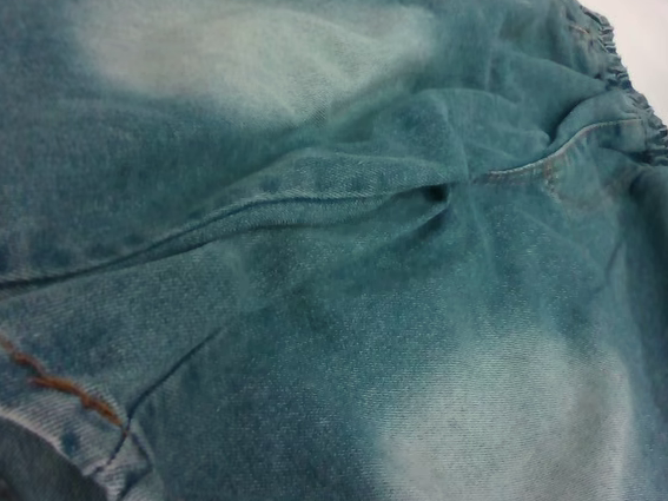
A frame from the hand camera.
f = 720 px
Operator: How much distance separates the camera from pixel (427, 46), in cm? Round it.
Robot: 36 cm
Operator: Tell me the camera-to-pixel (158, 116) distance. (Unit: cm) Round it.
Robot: 24 cm
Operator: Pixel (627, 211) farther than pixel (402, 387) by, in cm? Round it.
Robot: 18 cm
